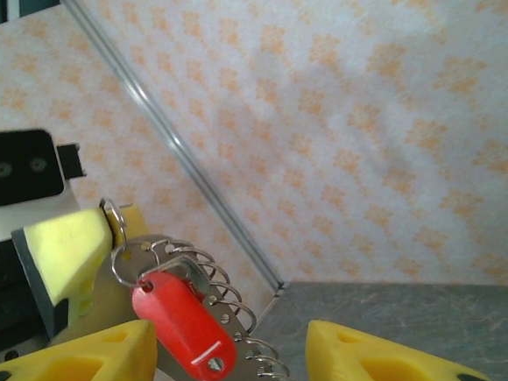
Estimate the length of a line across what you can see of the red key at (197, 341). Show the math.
Real size: about 4.6 cm
Endpoints: (144, 278), (227, 375)
Size in the image = sqrt((227 - 144)^2 + (375 - 278)^2) = 128 px
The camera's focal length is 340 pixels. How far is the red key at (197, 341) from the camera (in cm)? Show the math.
Distance from the camera = focal length * real size / size in the image = 340 * 4.6 / 128 = 12.2 cm
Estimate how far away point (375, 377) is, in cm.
7.2
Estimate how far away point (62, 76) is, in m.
0.809
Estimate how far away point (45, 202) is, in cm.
20.0
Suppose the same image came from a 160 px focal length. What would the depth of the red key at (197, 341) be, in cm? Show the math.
Distance from the camera = focal length * real size / size in the image = 160 * 4.6 / 128 = 5.8 cm
